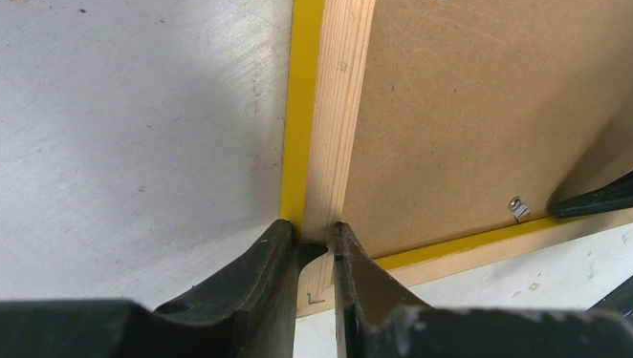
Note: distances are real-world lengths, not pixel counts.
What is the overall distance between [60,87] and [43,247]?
52 millimetres

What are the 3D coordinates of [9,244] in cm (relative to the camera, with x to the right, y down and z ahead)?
(-9.0, 1.9, 12.2)

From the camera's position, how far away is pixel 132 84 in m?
0.113

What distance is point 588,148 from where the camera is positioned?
0.204 metres

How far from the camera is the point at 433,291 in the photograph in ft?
0.763

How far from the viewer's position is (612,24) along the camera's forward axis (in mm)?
166

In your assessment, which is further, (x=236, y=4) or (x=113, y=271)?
(x=113, y=271)

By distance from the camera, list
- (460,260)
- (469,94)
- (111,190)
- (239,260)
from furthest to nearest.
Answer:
(460,260)
(469,94)
(111,190)
(239,260)

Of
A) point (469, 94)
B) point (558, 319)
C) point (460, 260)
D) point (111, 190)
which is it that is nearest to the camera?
point (558, 319)

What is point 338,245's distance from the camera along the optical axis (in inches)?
4.56

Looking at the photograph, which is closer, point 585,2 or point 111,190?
point 111,190

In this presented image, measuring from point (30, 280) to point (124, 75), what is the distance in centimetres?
7.3

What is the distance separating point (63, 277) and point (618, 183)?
0.231 meters

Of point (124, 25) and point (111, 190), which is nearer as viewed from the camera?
point (124, 25)

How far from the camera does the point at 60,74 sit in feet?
0.346

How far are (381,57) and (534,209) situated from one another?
0.135 meters

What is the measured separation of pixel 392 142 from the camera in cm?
14.9

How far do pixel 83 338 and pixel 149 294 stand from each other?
130mm

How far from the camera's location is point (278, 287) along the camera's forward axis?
0.310 ft

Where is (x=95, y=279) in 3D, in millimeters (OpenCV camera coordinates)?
(-74, 34, 139)

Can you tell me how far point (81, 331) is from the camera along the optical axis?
0.033m

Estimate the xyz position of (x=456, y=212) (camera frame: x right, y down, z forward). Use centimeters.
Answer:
(6.3, 1.5, 18.5)

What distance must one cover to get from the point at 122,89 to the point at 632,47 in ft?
0.680
